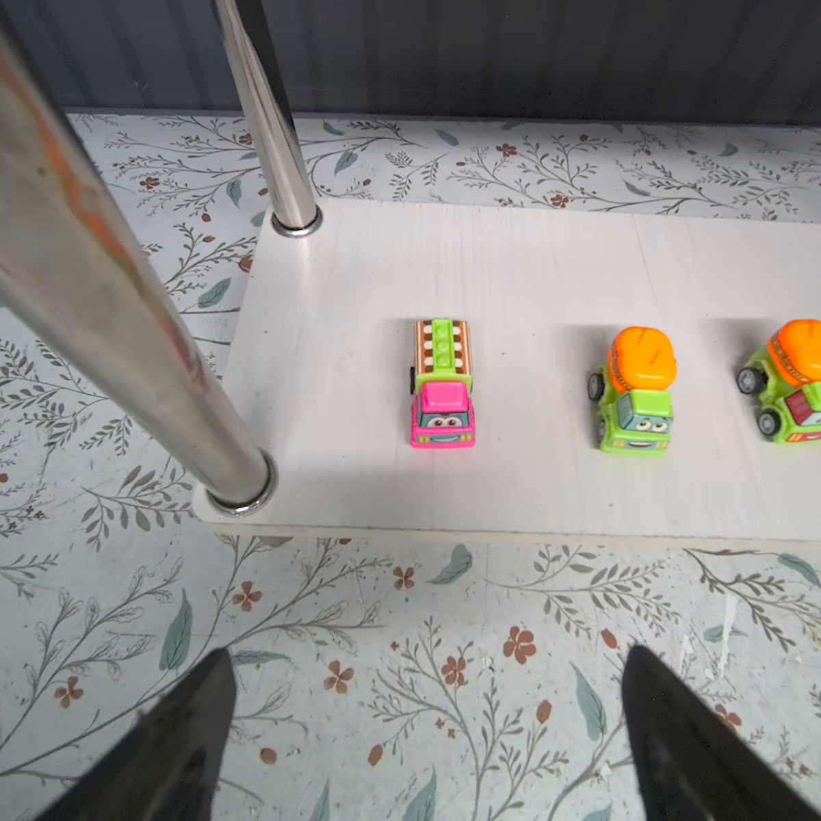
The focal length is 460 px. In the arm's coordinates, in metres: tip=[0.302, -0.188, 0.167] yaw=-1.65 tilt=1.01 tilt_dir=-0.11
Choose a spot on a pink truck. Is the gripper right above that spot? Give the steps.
Pink truck: pixel (442, 417)
Spot straight below the gripper: (409, 695)
Gap right in the image ≈ 0.012 m
Gap up in the image ≈ 0.095 m
Image right, in the arm's axes = (cos(yaw), sin(yaw)) = (cos(-1.65), sin(-1.65)) = (-0.079, -0.997)
Image up, in the arm's axes = (-sin(yaw), cos(yaw)) = (0.997, -0.079)
Move = gap right * image right + gap up * image up = 0.012 * (-0.079, -0.997) + 0.095 * (0.997, -0.079) = (0.094, -0.019) m
Target = tip + move = (0.302, -0.188) + (0.094, -0.019) = (0.396, -0.207) m
Length of the move = sqrt(0.094^2 + (-0.019)^2) = 0.096 m
Lined up (within 0.02 m)? 0.096 >= 0.02, so no
